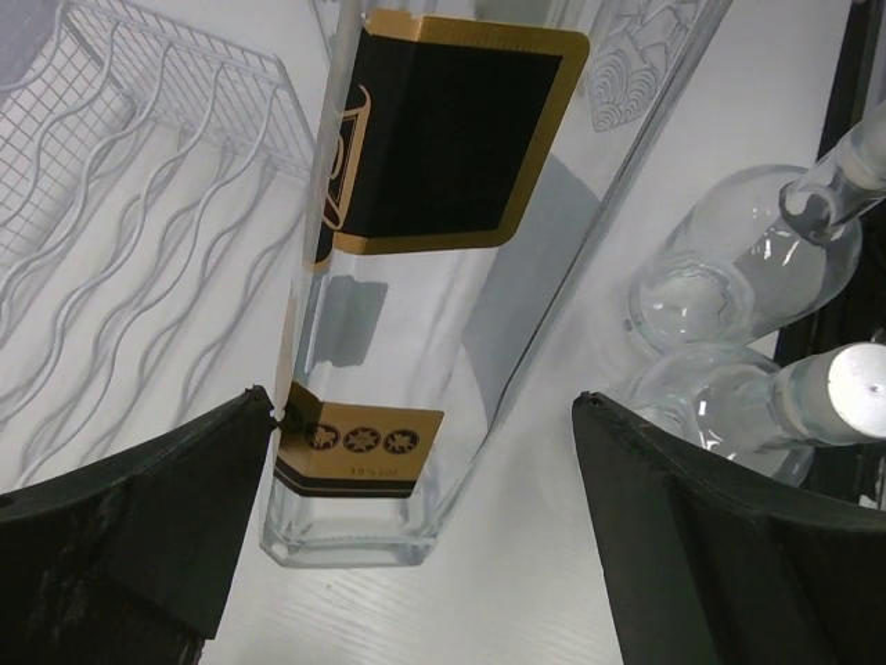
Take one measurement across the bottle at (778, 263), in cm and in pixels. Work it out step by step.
Real span ≈ 8.7 cm
Endpoints: (735, 174), (803, 315)
Span in the image = √((803 - 735)² + (315 - 174)²) = 157 px
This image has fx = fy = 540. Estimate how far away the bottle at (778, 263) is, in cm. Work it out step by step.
Depth = focal length × real span / span in the image = 540 × 8.7 / 157 = 29.9 cm
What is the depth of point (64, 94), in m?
0.48
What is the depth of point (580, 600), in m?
0.38
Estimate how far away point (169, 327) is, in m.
0.42
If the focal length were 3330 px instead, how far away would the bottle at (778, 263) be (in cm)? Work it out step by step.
Depth = focal length × real span / span in the image = 3330 × 8.7 / 157 = 184.5 cm
